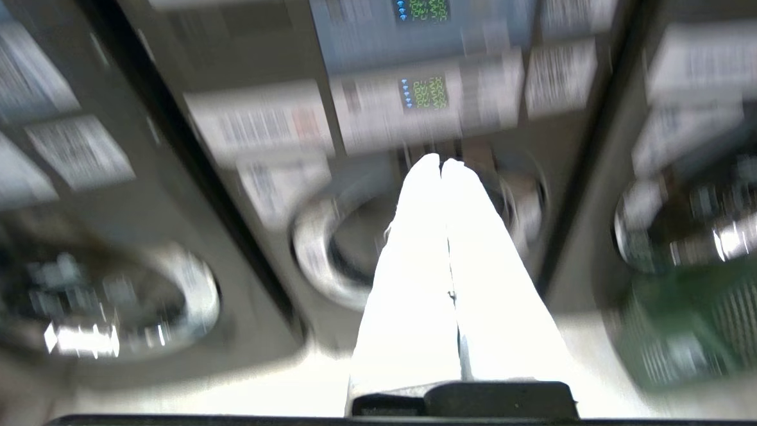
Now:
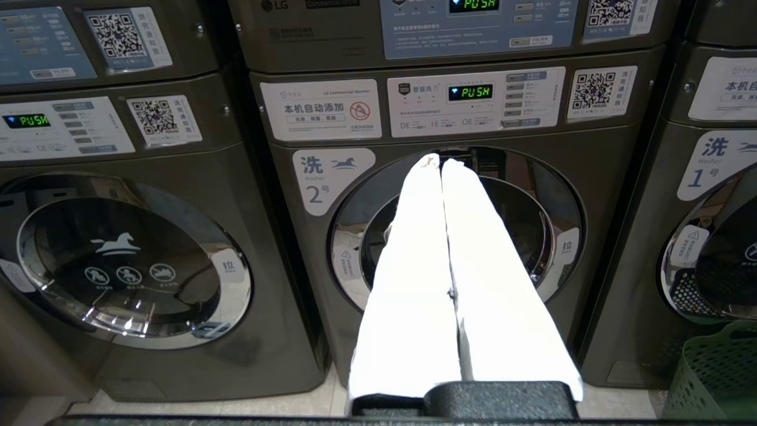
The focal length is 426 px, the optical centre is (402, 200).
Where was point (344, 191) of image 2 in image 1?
[298, 193]
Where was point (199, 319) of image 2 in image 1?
[174, 323]
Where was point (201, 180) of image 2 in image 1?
[142, 204]
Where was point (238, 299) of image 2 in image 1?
[210, 300]
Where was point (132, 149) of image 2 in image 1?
[52, 188]
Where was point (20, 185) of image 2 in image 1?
out of view
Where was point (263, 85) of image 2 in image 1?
[188, 104]
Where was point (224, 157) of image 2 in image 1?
[161, 178]
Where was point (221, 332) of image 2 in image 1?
[199, 330]
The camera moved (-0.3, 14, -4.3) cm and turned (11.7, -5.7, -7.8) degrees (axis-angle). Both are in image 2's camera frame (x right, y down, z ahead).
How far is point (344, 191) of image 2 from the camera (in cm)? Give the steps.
Match in image 1: (298, 193)
Lens distortion: small
Corrected for the turn = (298, 193) rotated by (-11.7, 5.7, 7.8) degrees = (337, 269)
Disparity in y = 269 − 191 = 78 px
Pixels from centre = 269 − 200 = 69 px
Depth = (focal length × move down − pixels from centre × move ahead) / disparity = (426 × 14 − 69 × (-4.3)) / 78 = (5964 − (-296.7)) / 78 = 6260.7 / 78 = 80.3 cm
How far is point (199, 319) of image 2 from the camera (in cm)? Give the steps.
Match in image 1: (174, 323)
Lens distortion: small
Corrected for the turn = (174, 323) rotated by (-11.7, 5.7, 7.8) degrees = (191, 384)
Disparity in y = 384 − 319 = 65 px
Pixels from centre = 384 − 200 = 184 px
Depth = (focal length × move down − pixels from centre × move ahead) / disparity = (426 × 14 − 184 × (-4.3)) / 65 = (5964 − (-791.2)) / 65 = 6755.2 / 65 = 103.9 cm
